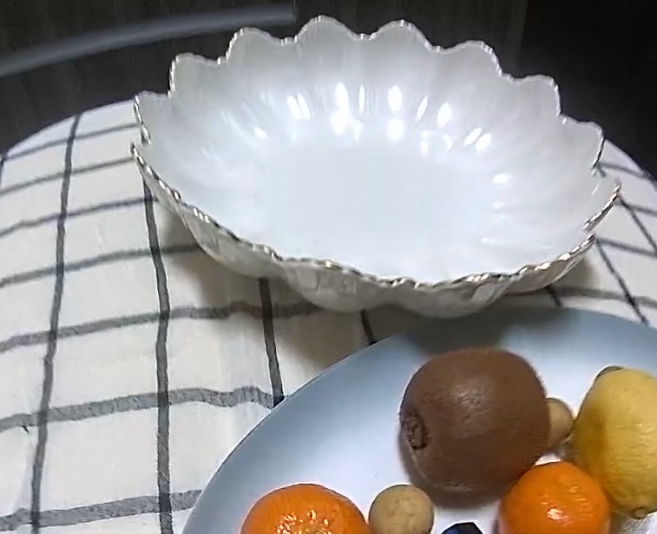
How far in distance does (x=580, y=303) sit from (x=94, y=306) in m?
0.284

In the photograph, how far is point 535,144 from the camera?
0.352m

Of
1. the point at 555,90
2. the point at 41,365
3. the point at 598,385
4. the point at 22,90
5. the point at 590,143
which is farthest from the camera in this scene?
the point at 22,90

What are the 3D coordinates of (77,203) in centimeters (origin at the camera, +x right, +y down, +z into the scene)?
(-17.0, -4.9, 34.1)

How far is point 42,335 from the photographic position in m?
0.258

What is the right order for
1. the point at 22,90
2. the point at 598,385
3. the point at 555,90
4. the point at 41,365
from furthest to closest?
the point at 22,90 > the point at 555,90 > the point at 41,365 > the point at 598,385

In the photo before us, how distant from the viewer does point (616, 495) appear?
0.586 ft

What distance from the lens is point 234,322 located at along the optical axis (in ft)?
0.895

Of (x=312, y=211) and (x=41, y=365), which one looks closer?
(x=41, y=365)

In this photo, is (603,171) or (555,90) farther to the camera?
(603,171)

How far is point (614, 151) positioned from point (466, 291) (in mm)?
331

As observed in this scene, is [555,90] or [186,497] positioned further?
[555,90]

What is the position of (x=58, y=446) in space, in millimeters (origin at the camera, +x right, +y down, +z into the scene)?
(-123, 80, 212)

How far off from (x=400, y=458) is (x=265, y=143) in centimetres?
24.2

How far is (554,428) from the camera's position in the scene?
0.704 ft

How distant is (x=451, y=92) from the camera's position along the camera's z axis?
39.7cm

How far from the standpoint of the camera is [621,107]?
2.217ft

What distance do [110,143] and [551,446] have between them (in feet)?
1.220

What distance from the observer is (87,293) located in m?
0.282

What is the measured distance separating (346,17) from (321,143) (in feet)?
1.829

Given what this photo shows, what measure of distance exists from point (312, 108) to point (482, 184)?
0.453ft

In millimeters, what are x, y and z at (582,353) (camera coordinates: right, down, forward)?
(136, 38, 257)

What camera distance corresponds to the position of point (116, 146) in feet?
1.289
